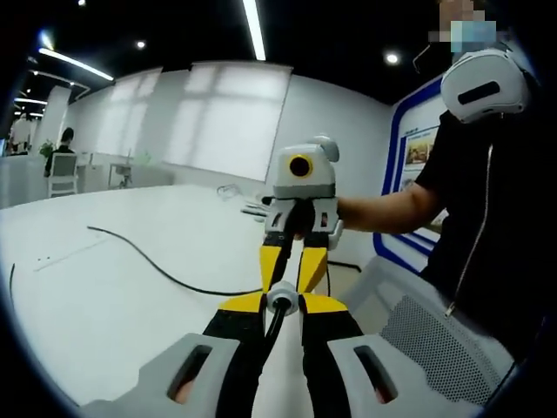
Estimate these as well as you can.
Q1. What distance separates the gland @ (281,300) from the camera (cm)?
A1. About 11.3 centimeters from the camera.

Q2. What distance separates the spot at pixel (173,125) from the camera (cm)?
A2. About 243.9 centimeters from the camera.

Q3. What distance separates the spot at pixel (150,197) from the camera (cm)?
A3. About 94.2 centimeters from the camera.

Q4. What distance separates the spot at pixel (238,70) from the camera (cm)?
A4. About 223.4 centimeters from the camera.

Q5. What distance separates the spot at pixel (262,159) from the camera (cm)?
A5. About 253.7 centimeters from the camera.

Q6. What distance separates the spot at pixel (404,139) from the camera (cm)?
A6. About 193.9 centimeters from the camera.

